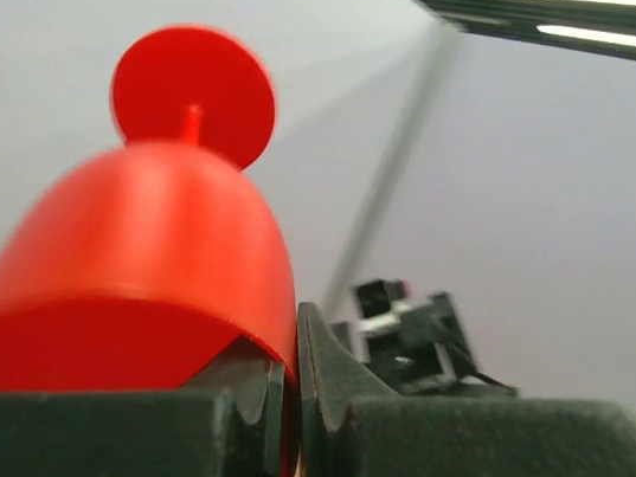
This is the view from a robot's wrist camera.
Say how far the surface at (84, 260) is from the surface at (425, 276). Use cm.

97.9

how far the surface at (69, 165) from the surface at (374, 285)
Use cm.

43.3

From the viewpoint of this shot, is the surface at (69, 165) under 90 cm away?

yep

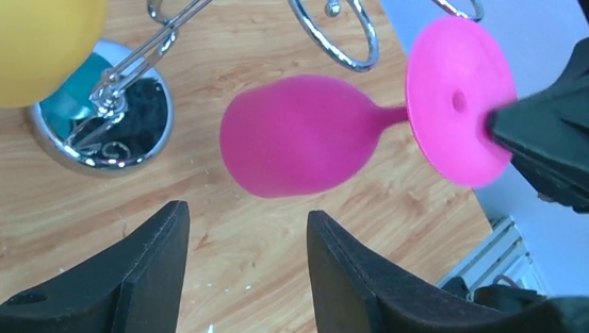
Say how far the surface at (284, 75) is from the surface at (411, 194). Use cm.

26.5

how far the surface at (109, 159) from the surface at (487, 22)
Use cm.

64.8

From the viewpoint of this shot, is the surface at (487, 22) under 50 cm away?

nope

